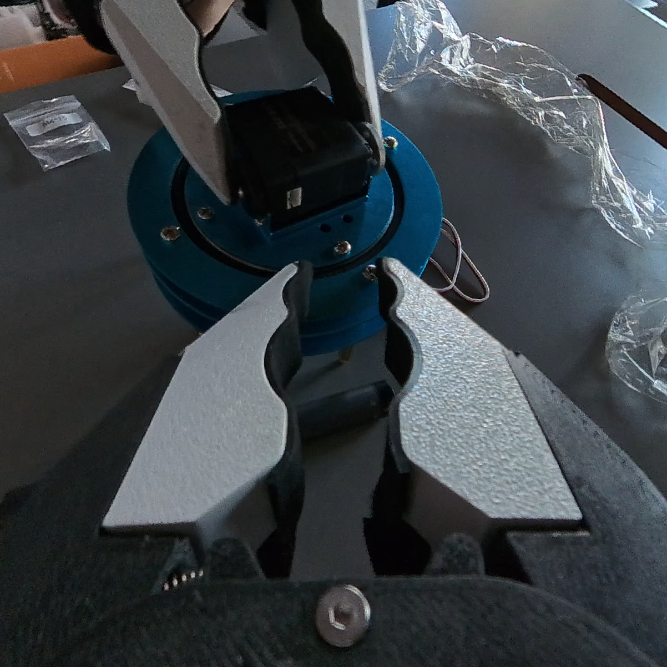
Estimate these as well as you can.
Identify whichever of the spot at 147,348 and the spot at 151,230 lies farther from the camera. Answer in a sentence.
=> Between the spot at 151,230 and the spot at 147,348, the one that lies farther from the camera is the spot at 147,348.
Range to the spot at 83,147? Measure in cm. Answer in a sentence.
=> The range from the camera to the spot at 83,147 is 26.6 centimeters.
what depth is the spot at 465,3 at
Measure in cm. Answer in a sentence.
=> From where the picture was taken, the spot at 465,3 is about 40.4 centimeters away.
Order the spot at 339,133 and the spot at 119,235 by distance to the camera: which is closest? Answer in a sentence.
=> Out of the spot at 339,133 and the spot at 119,235, closest to the camera is the spot at 339,133.
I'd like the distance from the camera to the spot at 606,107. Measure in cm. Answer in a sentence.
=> In camera coordinates, the spot at 606,107 has a depth of 35.1 centimeters.
